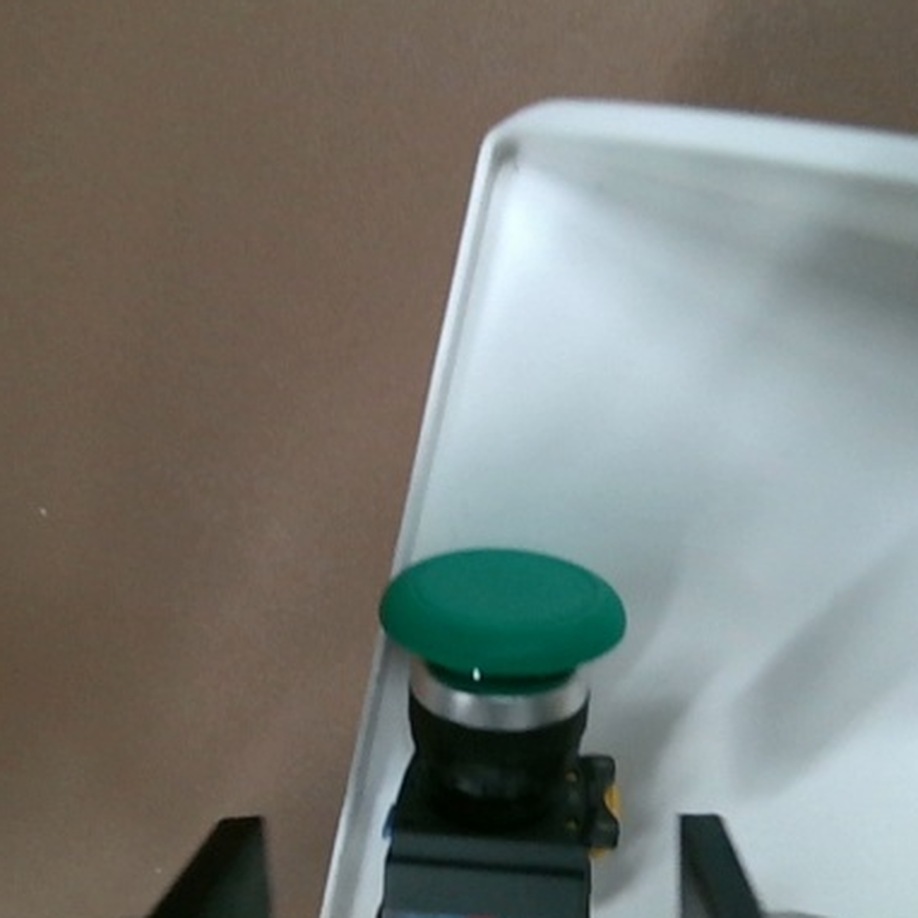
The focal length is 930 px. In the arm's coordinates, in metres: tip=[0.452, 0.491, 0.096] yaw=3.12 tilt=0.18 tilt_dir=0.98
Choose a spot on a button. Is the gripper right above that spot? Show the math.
Button: at (498, 775)
Spot straight below the gripper: (470, 851)
Error right in the picture ≈ 0.007 m
Error up in the picture ≈ 0.025 m
Picture right, in the arm's axes = (cos(yaw), sin(yaw)) = (cos(3.12), sin(3.12)) = (-1.000, 0.022)
Picture up, in the arm's axes = (-sin(yaw), cos(yaw)) = (-0.022, -1.000)
Move = error right × picture right + error up × picture up = 0.007 × (-1.000, 0.022) + 0.025 × (-0.022, -1.000) = (-0.008, -0.025) m
New position = tip + move = (0.452, 0.491) + (-0.008, -0.025) = (0.444, 0.466) m
Length of the move = √((-0.008)² + (-0.025)²) = 0.026 m
Lined up (within 0.02 m)? 0.026 ≥ 0.02, so no
